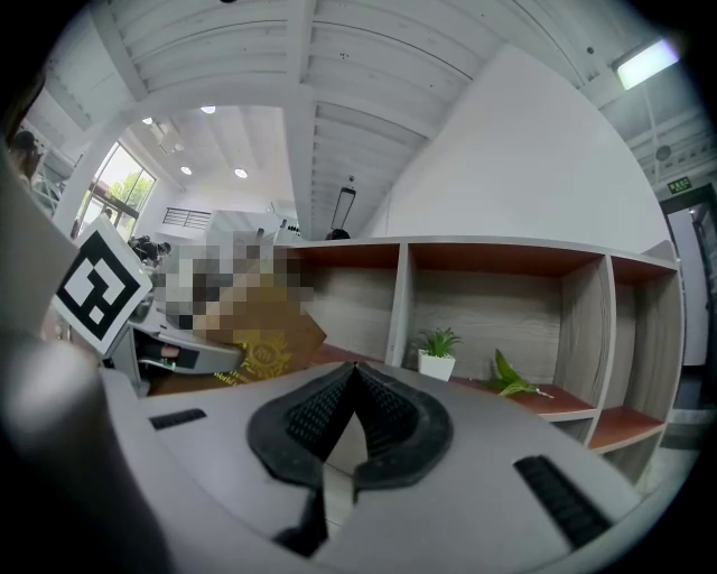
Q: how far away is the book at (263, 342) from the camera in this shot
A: Roughly 17.0 cm.
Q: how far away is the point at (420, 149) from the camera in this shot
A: Roughly 142.5 cm.
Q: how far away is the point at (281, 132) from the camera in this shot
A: Roughly 232.5 cm.
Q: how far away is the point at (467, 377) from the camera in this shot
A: Roughly 25.4 cm.
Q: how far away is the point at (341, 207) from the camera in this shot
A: Roughly 232.1 cm.
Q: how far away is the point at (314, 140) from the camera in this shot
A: Roughly 156.8 cm.
